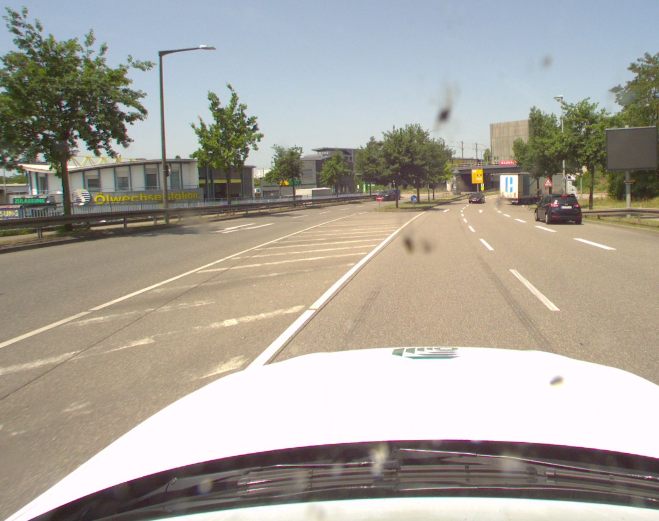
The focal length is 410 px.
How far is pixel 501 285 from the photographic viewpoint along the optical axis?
21.5 ft

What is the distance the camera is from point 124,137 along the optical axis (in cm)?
1805

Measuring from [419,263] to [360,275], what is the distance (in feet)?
5.90

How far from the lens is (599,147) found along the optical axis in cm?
1947

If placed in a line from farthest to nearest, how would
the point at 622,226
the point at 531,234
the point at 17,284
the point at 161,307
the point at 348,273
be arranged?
the point at 622,226
the point at 531,234
the point at 17,284
the point at 348,273
the point at 161,307

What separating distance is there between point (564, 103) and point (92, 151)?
24357 mm

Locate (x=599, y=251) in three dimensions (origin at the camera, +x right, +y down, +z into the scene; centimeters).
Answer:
(717, -14, 965)

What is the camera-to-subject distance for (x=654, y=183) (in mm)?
30873

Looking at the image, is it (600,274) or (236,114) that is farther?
(236,114)

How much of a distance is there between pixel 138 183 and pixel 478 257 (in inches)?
1608

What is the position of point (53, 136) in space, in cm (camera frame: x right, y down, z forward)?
(-978, -463, 1688)

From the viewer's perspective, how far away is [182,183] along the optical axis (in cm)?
4636

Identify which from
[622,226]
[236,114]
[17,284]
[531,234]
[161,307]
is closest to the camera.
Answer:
[161,307]

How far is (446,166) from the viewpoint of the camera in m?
56.5

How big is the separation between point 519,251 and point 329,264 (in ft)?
16.9

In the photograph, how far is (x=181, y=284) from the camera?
26.6 ft

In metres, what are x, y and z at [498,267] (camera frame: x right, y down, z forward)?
(3.57, 0.19, 8.15)

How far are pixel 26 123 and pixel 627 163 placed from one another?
84.7 ft

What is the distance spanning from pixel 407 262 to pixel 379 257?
118cm

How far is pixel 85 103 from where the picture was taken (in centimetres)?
1571

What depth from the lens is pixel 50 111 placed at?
17036 millimetres

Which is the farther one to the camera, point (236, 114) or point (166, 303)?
point (236, 114)

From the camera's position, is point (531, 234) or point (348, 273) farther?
point (531, 234)
